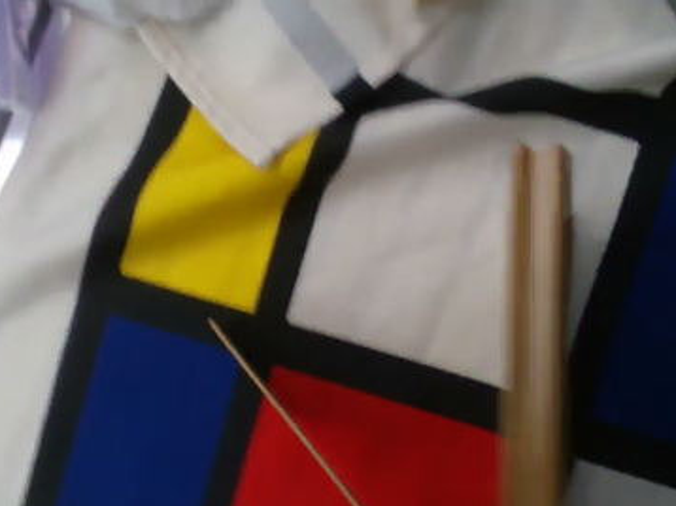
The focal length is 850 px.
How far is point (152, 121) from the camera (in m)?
0.498
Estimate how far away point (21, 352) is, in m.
0.513
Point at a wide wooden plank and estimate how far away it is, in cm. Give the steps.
Position in the image: (537, 378)
Endpoints: (507, 381), (565, 381)
Size in the image = 565 - 507 = 58 px
Real size ~ 1.7 cm
Depth = focal length * real size / size in the image = 850 * 1.7 / 58 = 24.9 cm
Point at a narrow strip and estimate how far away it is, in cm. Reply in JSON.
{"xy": [301, 435], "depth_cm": 50.8}
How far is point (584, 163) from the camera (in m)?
0.494
